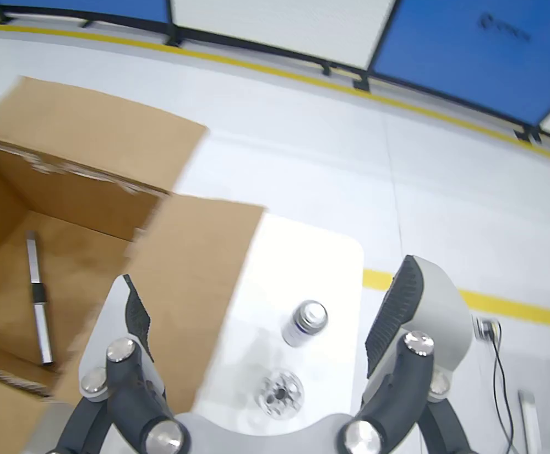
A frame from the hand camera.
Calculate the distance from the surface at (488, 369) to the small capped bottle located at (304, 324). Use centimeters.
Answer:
114.5 cm
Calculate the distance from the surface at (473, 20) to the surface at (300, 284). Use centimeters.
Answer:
233.1 cm
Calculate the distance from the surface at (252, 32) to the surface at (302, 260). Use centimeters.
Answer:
215.0 cm
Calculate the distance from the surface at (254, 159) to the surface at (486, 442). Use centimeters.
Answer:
154.8 cm
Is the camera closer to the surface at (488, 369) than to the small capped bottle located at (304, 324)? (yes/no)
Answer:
no
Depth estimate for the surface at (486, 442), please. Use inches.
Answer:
32.2 in
